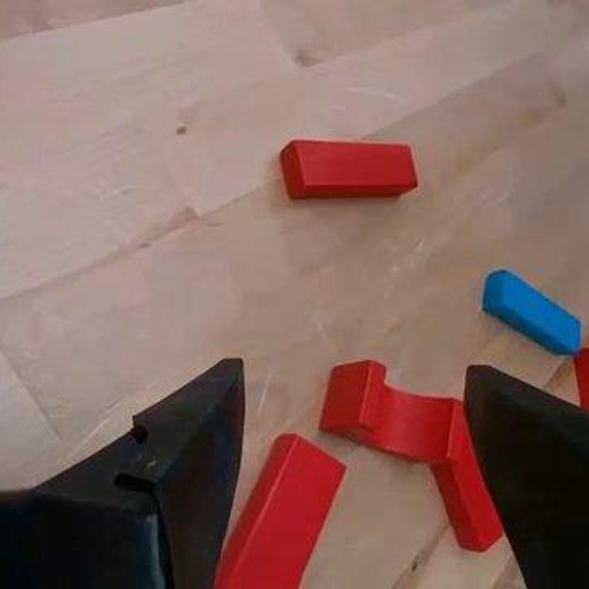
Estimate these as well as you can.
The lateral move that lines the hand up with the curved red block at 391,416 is 27 mm right.
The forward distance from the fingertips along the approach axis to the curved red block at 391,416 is 114 mm.
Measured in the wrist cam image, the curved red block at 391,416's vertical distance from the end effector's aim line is 78 mm down.
